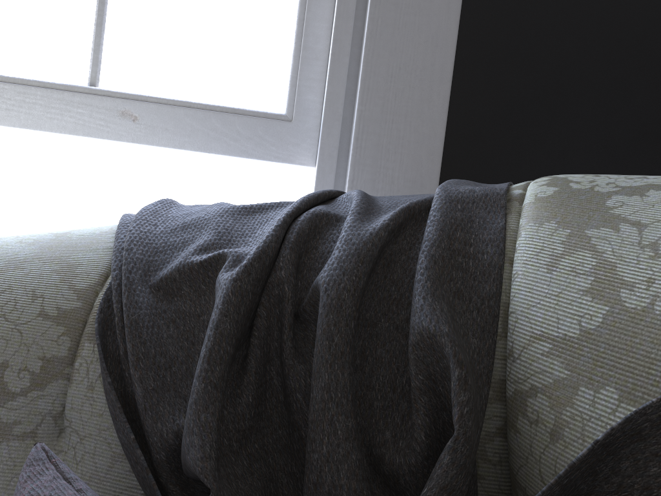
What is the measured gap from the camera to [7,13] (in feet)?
3.77

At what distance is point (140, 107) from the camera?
45.2 inches

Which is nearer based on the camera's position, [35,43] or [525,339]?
[525,339]

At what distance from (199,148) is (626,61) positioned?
3.14 ft

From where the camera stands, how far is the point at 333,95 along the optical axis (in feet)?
3.68

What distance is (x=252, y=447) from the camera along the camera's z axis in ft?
1.55

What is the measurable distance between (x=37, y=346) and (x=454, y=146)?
958 mm

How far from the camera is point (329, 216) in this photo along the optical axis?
1.95 ft

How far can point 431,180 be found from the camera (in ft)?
3.66

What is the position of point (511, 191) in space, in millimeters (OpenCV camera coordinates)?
(178, -67, 562)

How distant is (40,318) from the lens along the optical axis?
559 millimetres

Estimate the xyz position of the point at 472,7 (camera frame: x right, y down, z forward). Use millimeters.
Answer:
(310, -548, 1246)

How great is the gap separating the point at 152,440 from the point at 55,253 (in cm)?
28

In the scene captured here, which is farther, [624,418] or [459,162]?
[459,162]

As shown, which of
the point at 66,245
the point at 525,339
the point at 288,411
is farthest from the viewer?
the point at 66,245

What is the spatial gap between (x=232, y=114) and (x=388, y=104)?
318mm

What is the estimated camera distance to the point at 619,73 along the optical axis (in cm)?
127

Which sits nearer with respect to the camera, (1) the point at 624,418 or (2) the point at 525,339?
(1) the point at 624,418

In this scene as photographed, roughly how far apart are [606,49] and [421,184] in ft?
1.85

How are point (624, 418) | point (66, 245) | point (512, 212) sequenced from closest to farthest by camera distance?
point (624, 418), point (512, 212), point (66, 245)

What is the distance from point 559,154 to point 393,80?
440mm

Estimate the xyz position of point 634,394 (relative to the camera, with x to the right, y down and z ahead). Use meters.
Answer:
(0.19, 0.08, 0.36)

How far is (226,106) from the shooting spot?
1.17 metres
